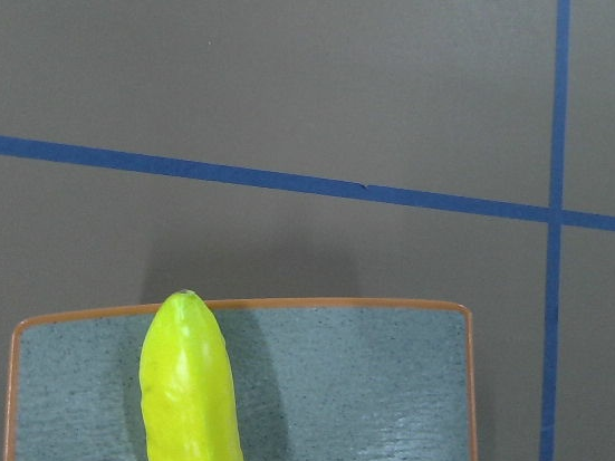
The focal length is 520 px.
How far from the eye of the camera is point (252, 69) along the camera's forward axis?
13.16 inches

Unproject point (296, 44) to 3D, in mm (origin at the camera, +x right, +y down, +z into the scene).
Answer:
(-7, -123, 343)

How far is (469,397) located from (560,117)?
0.225 metres

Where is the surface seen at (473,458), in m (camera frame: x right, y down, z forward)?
(0.091, 0.125, 0.281)

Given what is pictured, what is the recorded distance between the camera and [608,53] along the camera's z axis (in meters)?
0.398

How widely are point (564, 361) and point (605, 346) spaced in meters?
0.036

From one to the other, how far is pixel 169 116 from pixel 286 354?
16.2cm

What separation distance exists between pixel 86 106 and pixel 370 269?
0.200 m

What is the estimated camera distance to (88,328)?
24.0 cm

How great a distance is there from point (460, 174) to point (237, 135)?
155mm

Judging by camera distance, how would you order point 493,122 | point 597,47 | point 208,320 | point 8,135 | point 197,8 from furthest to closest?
1. point 597,47
2. point 493,122
3. point 197,8
4. point 8,135
5. point 208,320

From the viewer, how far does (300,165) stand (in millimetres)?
334

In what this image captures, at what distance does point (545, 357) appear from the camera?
356 millimetres

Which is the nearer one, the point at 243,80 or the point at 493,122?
the point at 243,80

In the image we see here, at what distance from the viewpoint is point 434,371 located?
0.908 feet

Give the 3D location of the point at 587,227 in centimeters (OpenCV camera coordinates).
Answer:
(20.5, -0.2, 37.5)

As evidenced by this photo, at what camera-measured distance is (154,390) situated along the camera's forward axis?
0.754 feet

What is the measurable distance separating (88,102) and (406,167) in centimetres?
20.4

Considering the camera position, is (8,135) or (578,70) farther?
(578,70)

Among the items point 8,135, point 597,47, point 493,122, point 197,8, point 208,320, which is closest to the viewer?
point 208,320

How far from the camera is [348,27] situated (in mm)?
352

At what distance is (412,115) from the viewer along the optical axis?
1.165 feet
